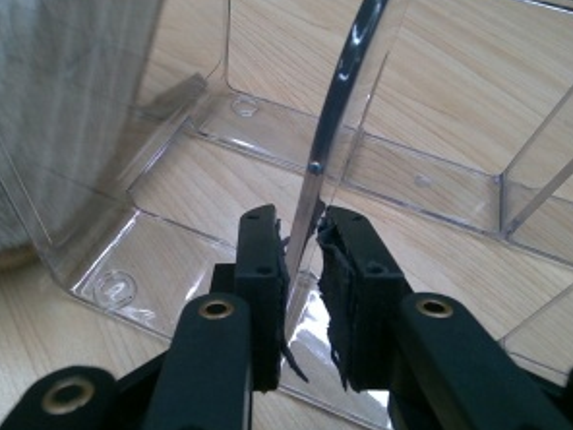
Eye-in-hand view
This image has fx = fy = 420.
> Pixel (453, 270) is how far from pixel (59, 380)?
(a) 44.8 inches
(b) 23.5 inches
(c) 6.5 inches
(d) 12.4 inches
c
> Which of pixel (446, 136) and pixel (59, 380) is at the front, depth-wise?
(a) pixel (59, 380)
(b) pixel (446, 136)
a
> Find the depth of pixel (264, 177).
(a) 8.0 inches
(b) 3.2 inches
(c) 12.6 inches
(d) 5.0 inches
a
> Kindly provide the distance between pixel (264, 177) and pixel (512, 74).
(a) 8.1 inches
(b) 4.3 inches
a
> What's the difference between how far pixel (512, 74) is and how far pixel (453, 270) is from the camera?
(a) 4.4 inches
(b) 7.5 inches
a
